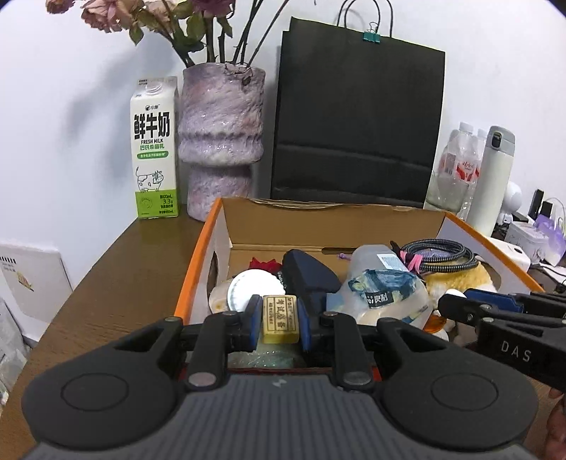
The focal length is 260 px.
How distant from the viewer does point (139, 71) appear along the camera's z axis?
377 mm

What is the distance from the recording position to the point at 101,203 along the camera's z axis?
1.611 ft

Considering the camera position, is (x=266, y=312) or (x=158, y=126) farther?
(x=158, y=126)

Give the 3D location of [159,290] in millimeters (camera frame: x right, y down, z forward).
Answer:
(-128, 56, 255)

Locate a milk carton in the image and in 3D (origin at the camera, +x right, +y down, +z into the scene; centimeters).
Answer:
(154, 149), at (-19.2, -13.5, 35.7)

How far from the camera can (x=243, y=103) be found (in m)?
0.322

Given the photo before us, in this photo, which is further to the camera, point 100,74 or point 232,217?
point 100,74

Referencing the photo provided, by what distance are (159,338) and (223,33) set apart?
13.63 inches

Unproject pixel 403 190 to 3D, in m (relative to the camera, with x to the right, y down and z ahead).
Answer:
(0.198, -0.074, 0.389)

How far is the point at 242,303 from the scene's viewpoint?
16.7 cm

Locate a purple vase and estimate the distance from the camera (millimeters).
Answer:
[221,142], 336 millimeters

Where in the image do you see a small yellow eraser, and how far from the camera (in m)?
(278, 318), 0.128 m

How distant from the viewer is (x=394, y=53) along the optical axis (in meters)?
0.299

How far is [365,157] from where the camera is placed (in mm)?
370

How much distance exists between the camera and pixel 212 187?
0.377 metres

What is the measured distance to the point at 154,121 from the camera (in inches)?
13.26

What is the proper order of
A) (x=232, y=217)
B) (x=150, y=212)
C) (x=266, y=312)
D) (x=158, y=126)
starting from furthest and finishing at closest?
(x=150, y=212)
(x=158, y=126)
(x=232, y=217)
(x=266, y=312)

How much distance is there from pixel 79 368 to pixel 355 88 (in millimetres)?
408

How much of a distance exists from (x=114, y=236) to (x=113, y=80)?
1.138 feet

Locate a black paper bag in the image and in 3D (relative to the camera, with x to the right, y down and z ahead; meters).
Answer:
(357, 124), at (0.114, -0.164, 0.349)

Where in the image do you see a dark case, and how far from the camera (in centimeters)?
(308, 276), 20.0 centimeters

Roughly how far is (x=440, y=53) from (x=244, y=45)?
0.296 meters

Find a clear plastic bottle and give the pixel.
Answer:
[386, 283]
